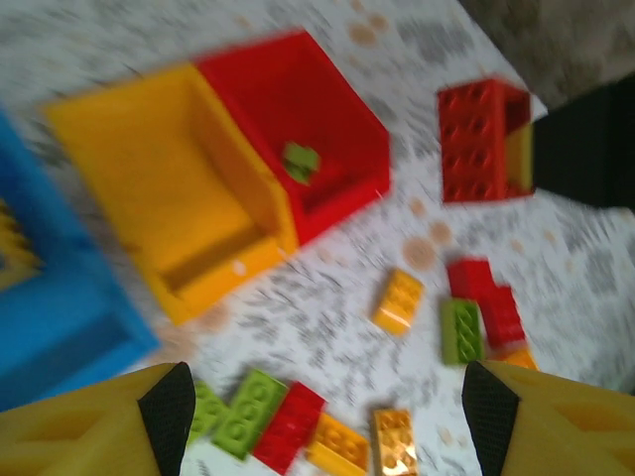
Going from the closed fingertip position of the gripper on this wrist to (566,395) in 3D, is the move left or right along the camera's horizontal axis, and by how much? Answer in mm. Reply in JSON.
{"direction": "right", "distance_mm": 43}

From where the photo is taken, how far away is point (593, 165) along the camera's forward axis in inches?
7.00

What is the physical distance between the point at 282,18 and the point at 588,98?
405 millimetres

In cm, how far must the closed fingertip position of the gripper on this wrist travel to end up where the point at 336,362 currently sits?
26.7

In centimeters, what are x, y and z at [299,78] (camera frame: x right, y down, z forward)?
(-2.2, -16.5, 39.8)

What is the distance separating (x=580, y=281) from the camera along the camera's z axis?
1.548ft

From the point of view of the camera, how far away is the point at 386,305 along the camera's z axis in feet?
1.187

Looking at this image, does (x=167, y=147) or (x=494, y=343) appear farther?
(x=494, y=343)

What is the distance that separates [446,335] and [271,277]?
18.1 centimetres

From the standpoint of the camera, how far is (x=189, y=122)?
367 millimetres

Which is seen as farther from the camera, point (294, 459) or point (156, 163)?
point (156, 163)

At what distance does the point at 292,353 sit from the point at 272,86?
0.269m

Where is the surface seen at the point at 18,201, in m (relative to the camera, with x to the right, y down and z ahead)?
(-0.248, -0.030, 0.313)

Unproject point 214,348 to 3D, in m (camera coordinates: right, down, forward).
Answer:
(-0.089, 0.092, 0.323)

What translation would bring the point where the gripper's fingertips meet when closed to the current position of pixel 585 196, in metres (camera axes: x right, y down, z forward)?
(0.124, -0.054, 0.088)

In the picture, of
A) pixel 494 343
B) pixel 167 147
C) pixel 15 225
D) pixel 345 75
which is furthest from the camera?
pixel 345 75

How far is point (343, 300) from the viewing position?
0.372m

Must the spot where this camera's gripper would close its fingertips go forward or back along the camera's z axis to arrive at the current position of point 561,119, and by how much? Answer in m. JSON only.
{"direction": "forward", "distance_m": 0.092}

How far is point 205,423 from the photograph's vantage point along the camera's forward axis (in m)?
0.284

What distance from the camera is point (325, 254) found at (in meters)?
0.383

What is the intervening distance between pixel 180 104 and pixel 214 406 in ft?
0.833

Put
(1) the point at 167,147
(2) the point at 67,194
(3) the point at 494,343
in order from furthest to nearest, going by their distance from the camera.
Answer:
(3) the point at 494,343 > (1) the point at 167,147 > (2) the point at 67,194

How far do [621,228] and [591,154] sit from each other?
1.495 feet

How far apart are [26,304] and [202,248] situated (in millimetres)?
137

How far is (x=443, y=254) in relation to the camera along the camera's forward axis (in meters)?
0.425

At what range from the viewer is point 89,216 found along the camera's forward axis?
0.329 m

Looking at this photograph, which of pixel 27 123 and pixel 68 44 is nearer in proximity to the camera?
pixel 27 123
